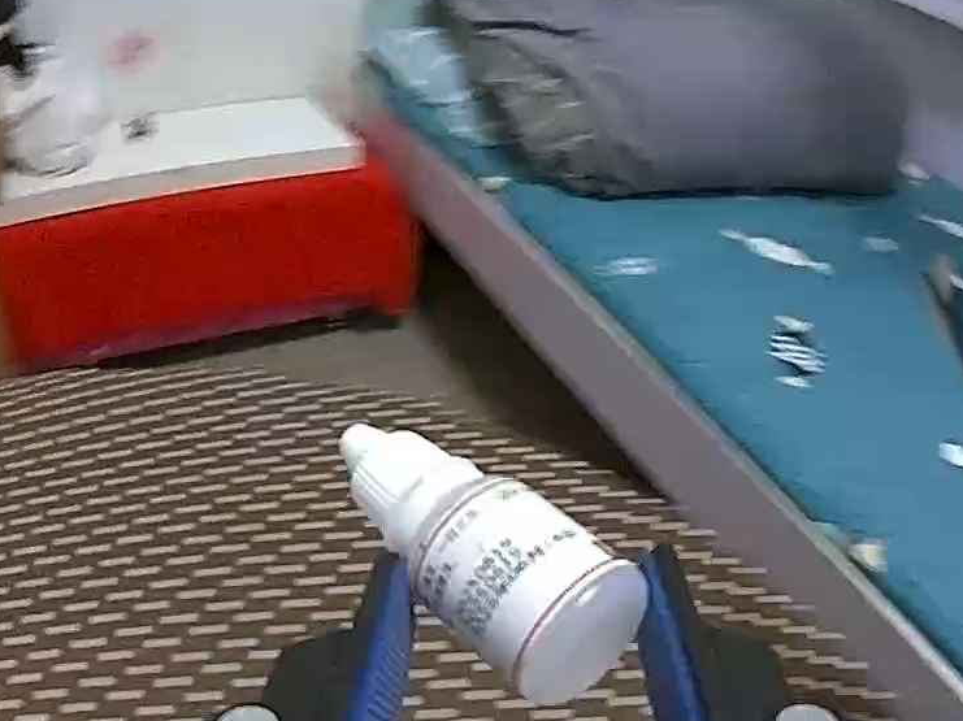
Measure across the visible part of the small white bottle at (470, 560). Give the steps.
Physical size ≈ 2.3 cm
Endpoints: (433, 610), (525, 488)
Size in the image = √((525 - 433)² + (610 - 488)²) = 153 px
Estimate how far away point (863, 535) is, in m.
0.74
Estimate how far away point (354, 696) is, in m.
0.08
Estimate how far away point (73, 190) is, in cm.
116.5
